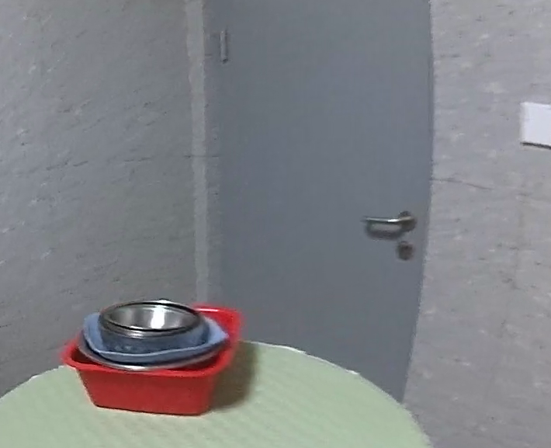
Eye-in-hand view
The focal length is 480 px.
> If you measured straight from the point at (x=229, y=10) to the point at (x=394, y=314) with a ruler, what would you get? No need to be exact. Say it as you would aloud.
one hundred fifteen centimetres
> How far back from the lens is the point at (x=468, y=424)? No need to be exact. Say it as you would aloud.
one hundred nineteen centimetres
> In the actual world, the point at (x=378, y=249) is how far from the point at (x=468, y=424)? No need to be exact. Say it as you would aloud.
fifty-nine centimetres
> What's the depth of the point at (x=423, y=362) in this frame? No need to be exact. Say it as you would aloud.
one hundred thirty-four centimetres
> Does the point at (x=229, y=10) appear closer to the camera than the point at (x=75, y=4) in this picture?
no
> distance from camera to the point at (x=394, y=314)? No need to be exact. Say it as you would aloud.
one hundred forty-five centimetres
